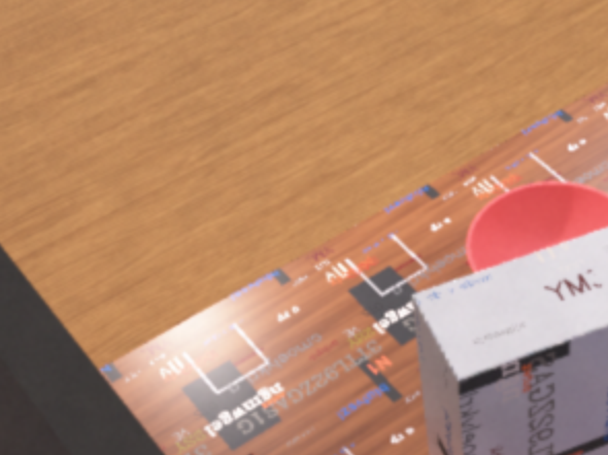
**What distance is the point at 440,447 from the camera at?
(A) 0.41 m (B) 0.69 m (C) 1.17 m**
(B)

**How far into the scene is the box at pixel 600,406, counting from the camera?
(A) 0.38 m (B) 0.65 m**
(B)

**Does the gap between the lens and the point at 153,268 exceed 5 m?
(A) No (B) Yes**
(A)

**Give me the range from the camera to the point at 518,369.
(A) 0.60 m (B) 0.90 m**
(A)

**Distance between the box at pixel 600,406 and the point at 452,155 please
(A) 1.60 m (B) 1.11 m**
(A)

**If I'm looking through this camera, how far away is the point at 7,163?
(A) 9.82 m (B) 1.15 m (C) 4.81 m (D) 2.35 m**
(D)

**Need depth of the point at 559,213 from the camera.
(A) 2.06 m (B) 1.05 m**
(B)

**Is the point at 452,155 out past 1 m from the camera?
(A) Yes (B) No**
(A)

